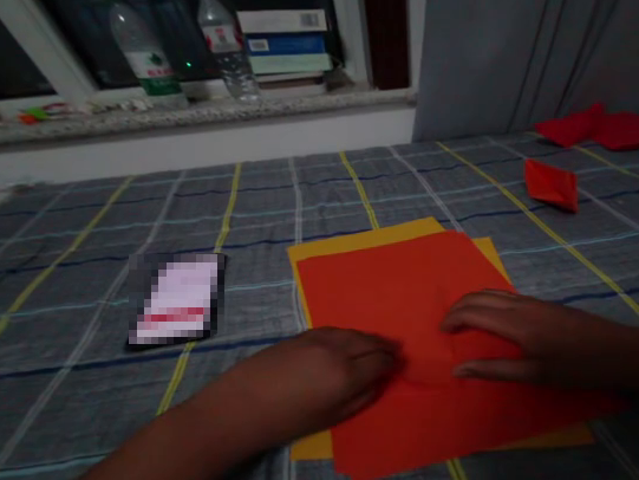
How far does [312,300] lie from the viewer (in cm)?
41.7

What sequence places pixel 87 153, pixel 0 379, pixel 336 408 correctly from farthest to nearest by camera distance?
pixel 87 153, pixel 0 379, pixel 336 408

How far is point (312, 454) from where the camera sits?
10.38 inches

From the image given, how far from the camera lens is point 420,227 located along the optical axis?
0.506m

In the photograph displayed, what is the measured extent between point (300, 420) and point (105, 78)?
96.8 cm

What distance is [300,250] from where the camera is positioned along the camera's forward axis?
507 mm

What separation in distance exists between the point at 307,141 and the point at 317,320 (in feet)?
1.875

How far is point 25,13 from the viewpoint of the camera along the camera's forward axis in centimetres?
78.6

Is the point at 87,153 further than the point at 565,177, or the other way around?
the point at 87,153

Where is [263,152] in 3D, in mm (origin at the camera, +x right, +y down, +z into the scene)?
(-110, -244, 833)

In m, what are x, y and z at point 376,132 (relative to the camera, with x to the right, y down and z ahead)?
(0.125, -0.307, 0.809)

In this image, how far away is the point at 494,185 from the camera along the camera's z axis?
1.908 feet

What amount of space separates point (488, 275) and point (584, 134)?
54.1 cm

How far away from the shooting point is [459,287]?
1.281 feet

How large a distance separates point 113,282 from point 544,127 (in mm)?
791

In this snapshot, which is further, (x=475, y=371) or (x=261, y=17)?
(x=261, y=17)

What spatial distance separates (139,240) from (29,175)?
0.448 metres

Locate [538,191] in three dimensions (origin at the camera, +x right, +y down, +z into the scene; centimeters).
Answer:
(32.9, -9.8, 52.3)

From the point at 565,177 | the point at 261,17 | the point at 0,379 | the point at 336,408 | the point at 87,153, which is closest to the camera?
the point at 336,408

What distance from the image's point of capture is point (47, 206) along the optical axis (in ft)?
2.526

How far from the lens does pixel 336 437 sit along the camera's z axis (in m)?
0.270

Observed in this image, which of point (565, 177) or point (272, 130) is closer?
point (565, 177)

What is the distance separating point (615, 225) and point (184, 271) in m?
0.551
